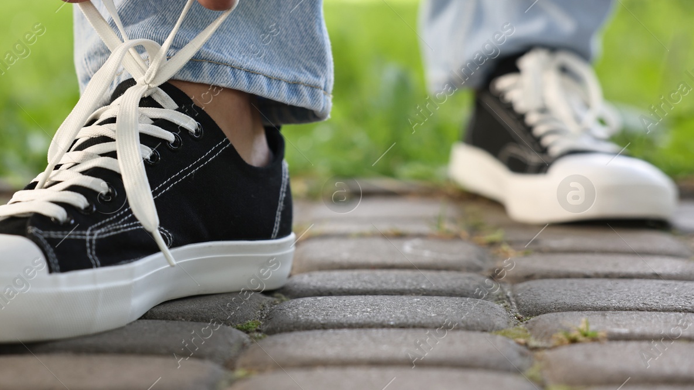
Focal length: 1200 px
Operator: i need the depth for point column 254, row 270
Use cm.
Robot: I'd say 84.2 centimetres.
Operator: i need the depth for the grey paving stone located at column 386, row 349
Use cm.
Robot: I'd say 69.8 centimetres.
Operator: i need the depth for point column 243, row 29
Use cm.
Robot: I'd say 83.4 centimetres.
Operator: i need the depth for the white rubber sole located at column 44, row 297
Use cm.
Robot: I'd say 70.3 centimetres.
